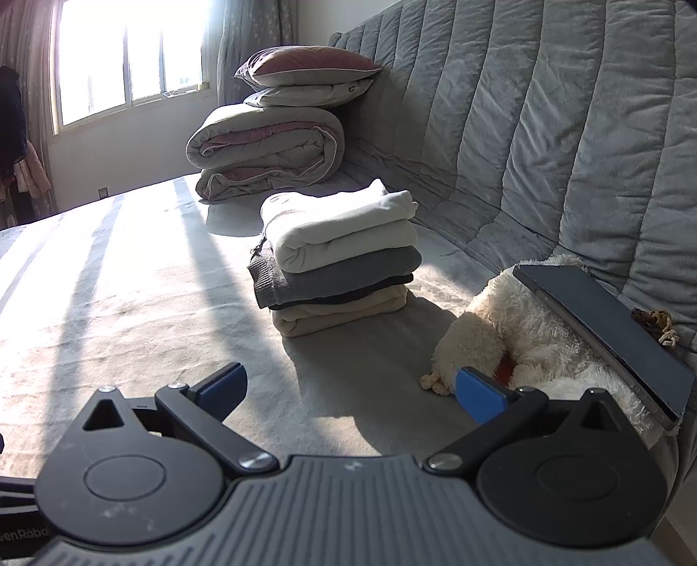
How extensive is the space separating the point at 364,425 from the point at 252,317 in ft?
0.781

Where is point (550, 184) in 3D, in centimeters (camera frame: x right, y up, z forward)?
(31.7, 16.5, 42.4)

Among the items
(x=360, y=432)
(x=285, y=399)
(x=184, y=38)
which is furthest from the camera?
(x=184, y=38)

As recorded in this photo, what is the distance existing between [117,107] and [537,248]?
2.789 m

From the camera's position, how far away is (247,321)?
0.447 meters

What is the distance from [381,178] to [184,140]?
1966 mm

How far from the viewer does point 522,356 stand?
31.1 centimetres

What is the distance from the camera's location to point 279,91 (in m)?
0.856

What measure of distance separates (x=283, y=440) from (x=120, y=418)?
25.7 centimetres

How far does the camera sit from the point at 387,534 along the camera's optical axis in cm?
3.9

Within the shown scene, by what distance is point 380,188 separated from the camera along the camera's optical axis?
0.442 meters

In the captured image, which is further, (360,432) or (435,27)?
(435,27)

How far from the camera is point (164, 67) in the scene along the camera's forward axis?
1.788 metres

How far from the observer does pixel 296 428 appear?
0.303m

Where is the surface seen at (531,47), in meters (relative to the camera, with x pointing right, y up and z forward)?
(0.336, 0.449, 0.403)

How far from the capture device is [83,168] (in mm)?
1756

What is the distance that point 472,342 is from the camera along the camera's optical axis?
33.5 cm

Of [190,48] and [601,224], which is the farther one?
[190,48]

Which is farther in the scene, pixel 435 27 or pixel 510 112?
pixel 435 27

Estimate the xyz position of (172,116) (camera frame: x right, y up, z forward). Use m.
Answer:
(-1.348, 1.304, 1.919)

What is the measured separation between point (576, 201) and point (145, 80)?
2833 mm

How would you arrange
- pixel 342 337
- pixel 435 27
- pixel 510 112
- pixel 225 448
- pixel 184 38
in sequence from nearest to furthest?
1. pixel 225 448
2. pixel 342 337
3. pixel 510 112
4. pixel 435 27
5. pixel 184 38

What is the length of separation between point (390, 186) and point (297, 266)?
54.6cm
